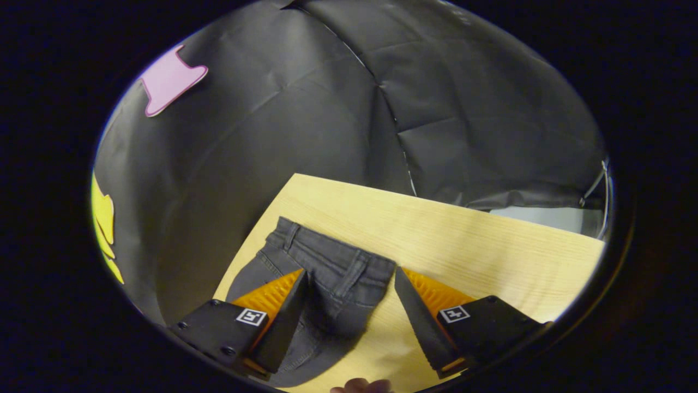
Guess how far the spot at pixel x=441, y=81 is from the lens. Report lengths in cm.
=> Around 35.4 centimeters.
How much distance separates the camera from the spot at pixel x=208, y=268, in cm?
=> Around 28.2 centimeters.
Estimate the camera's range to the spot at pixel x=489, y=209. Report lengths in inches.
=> Around 28.3 inches.
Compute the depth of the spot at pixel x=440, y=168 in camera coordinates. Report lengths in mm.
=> Around 644 millimeters.
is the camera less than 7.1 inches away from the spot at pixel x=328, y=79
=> No.
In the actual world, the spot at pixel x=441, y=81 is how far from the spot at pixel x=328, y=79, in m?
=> Around 0.332 meters.
